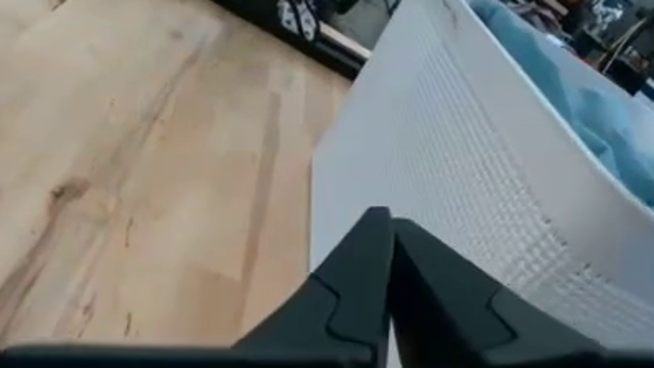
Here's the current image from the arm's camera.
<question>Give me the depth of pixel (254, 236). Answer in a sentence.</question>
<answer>From where the picture was taken, pixel (254, 236) is about 38.8 cm away.</answer>
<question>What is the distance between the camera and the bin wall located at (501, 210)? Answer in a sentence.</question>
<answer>From the viewpoint of this photo, the bin wall located at (501, 210) is 21.7 cm away.</answer>
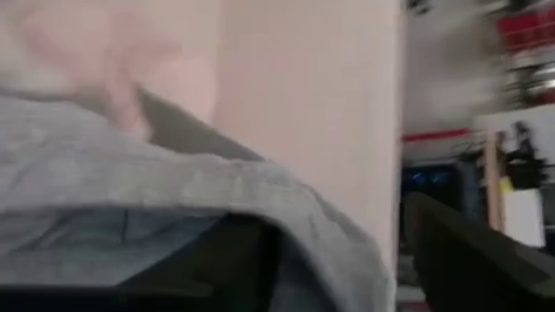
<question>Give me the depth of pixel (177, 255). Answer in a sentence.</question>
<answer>From where the picture was taken, pixel (177, 255) is about 7.0 cm away.</answer>
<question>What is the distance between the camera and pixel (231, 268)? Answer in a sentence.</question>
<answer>From the viewpoint of this photo, pixel (231, 268) is 6.8 cm away.</answer>
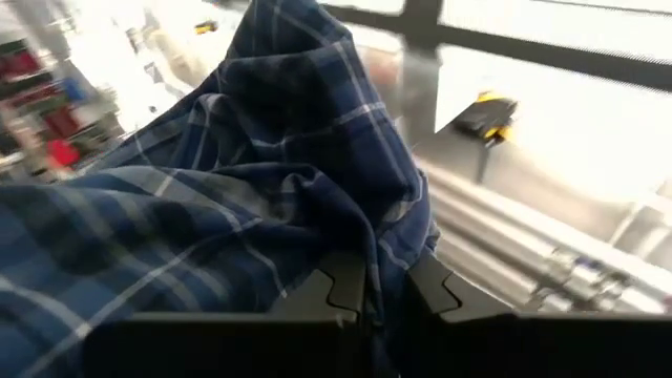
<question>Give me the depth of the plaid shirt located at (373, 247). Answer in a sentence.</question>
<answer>From where the picture was taken, the plaid shirt located at (373, 247) is about 8.1 cm away.</answer>
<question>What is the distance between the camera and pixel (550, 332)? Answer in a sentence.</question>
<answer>From the viewpoint of this photo, pixel (550, 332) is 3.4 cm away.</answer>
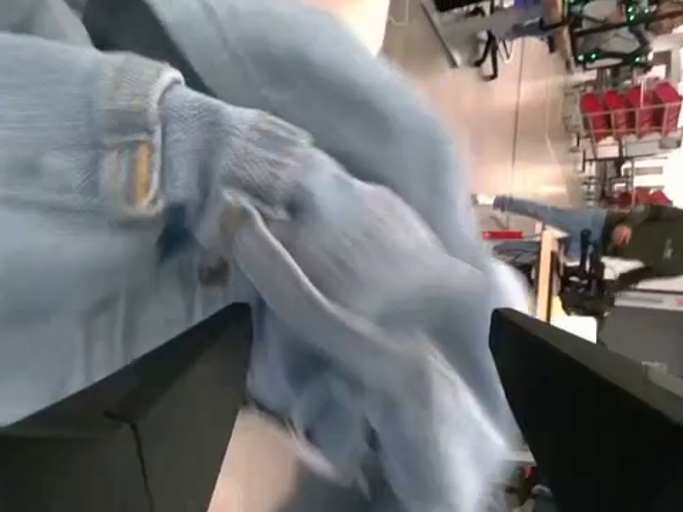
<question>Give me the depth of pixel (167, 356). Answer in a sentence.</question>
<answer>From where the picture was taken, pixel (167, 356) is about 7.6 cm away.</answer>
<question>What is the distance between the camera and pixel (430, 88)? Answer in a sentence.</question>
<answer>From the viewpoint of this photo, pixel (430, 88) is 249.1 cm away.</answer>
